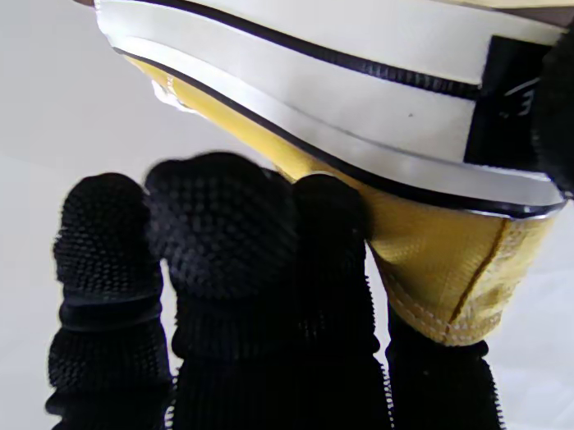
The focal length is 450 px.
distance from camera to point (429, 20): 0.091 metres
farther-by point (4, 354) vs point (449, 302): 0.243 metres
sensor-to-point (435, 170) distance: 0.099 metres
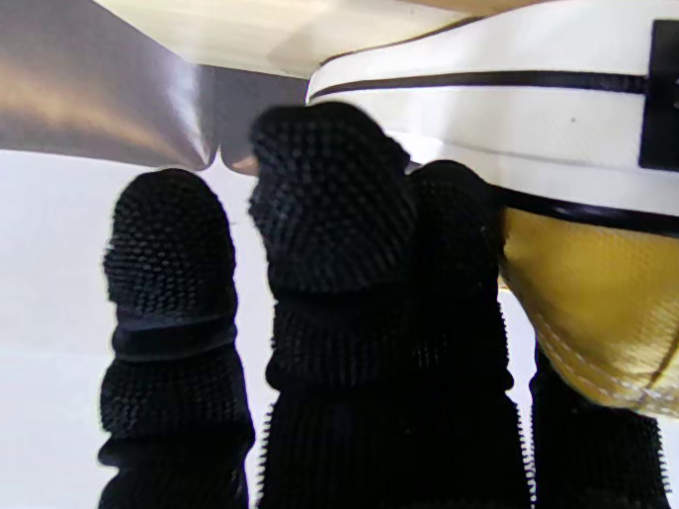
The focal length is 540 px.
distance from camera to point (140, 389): 0.108 metres
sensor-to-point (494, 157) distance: 0.098 metres
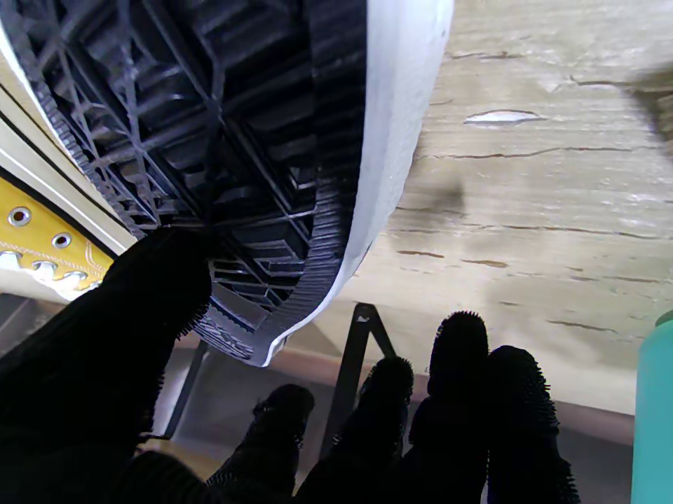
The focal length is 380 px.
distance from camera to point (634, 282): 0.169 metres
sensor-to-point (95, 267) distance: 0.212 metres
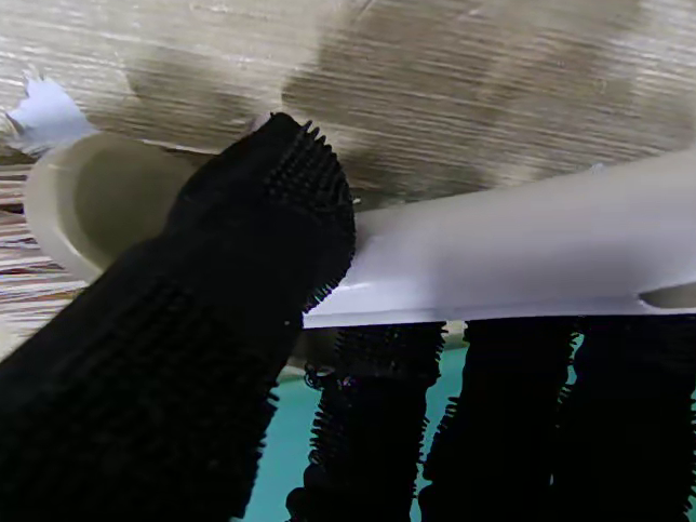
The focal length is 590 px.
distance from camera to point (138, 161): 0.111 metres
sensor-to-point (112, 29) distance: 0.092 metres
